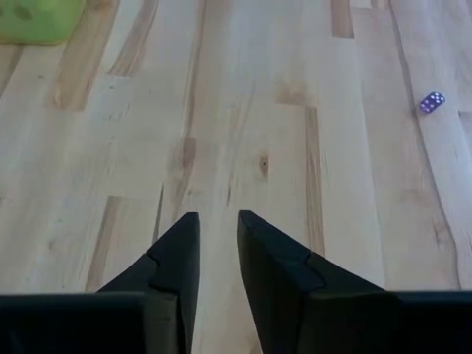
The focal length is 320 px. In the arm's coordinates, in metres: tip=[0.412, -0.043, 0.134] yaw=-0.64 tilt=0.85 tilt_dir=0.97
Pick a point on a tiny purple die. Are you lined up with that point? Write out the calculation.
Tiny purple die: at (433, 101)
Spot straight below the gripper: (217, 292)
Offset right in the image ≈ 0.202 m
Offset up in the image ≈ 0.162 m
Image right, in the arm's axes = (cos(yaw), sin(yaw)) = (cos(-0.64), sin(-0.64)) = (0.802, -0.597)
Image up, in the arm's axes = (-sin(yaw), cos(yaw)) = (0.597, 0.802)
Move = offset right × image right + offset up × image up = 0.202 × (0.802, -0.597) + 0.162 × (0.597, 0.802) = (0.259, 0.009) m
New position = tip + move = (0.412, -0.043) + (0.259, 0.009) = (0.671, -0.034) m
Length of the move = √(0.259² + 0.009²) = 0.259 m
Lined up (within 0.02 m)? 0.259 ≥ 0.02, so no
